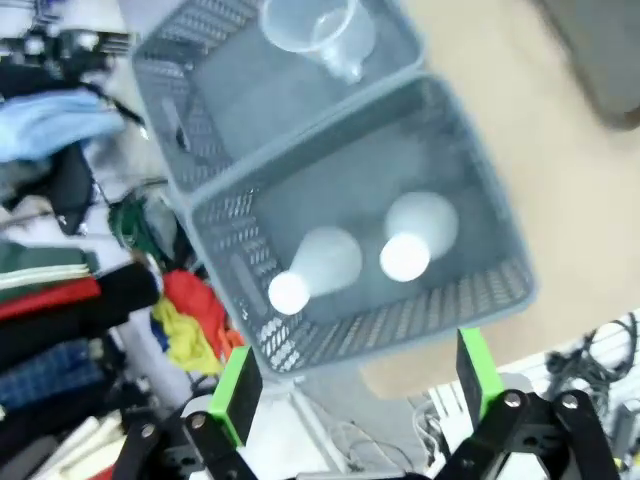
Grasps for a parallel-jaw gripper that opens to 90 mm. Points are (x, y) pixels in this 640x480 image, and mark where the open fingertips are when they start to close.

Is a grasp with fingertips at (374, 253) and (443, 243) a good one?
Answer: Yes

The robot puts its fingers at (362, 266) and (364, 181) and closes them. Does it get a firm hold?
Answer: No

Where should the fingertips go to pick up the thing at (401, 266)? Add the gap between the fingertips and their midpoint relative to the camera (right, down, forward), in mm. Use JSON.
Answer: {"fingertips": [[379, 234], [439, 263]], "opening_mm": 60, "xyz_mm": [78, 3, 321]}

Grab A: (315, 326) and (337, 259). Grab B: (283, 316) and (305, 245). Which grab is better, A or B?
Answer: B

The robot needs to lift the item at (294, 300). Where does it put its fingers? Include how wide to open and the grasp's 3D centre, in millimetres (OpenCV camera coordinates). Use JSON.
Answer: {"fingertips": [[286, 258], [315, 308]], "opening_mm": 59, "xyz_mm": [-22, 38, 367]}

